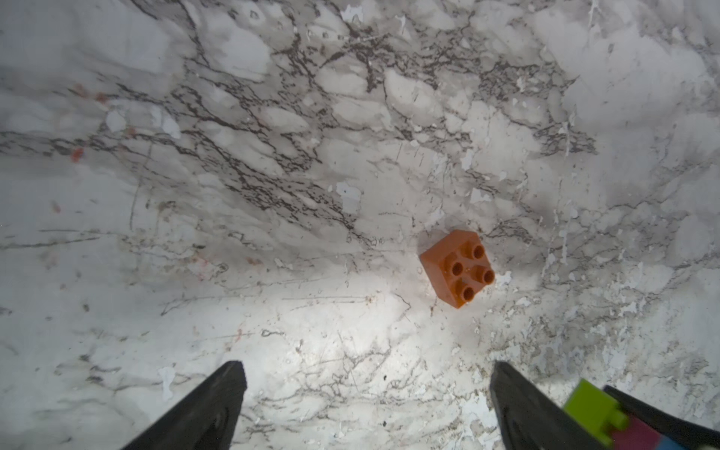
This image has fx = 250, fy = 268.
Q1. For the gripper to line up with the lime green brick at (x=591, y=407), what vertical move in the gripper's frame is needed in cm? Answer in JSON. Positive means up.
A1. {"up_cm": -6.6}

Q2. Describe the move, relative to the hand, that would put the fingertips at the orange lego at (x=456, y=263). In cm, please. Answer in JSON. Positive means right and up and forward.
A2. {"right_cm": 5.2, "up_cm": 0.8, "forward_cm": 5.6}

Q3. Left or right: which way must the jaws travel to line up with the lime green brick at (x=591, y=407)? Answer in JSON.
A3. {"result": "right"}

Q4. How far is the lime green brick at (x=591, y=407) beyond where the jaws currently end, along the gripper axis in cm? Answer in JSON.
A4. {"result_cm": 2.6}

